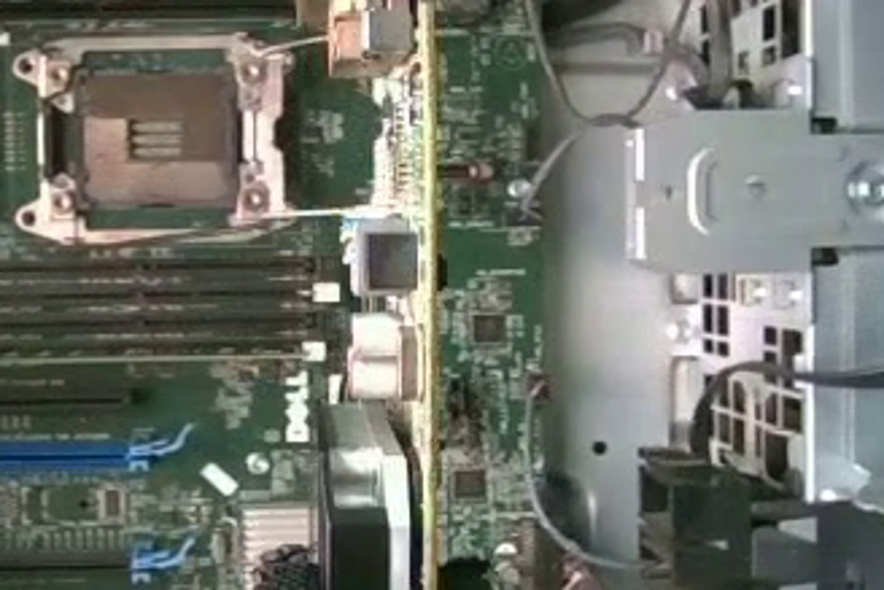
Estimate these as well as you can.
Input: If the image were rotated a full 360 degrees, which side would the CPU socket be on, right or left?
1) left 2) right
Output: 1
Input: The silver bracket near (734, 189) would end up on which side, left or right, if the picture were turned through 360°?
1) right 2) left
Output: 1
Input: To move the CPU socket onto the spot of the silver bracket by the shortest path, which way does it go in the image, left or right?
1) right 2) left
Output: 1
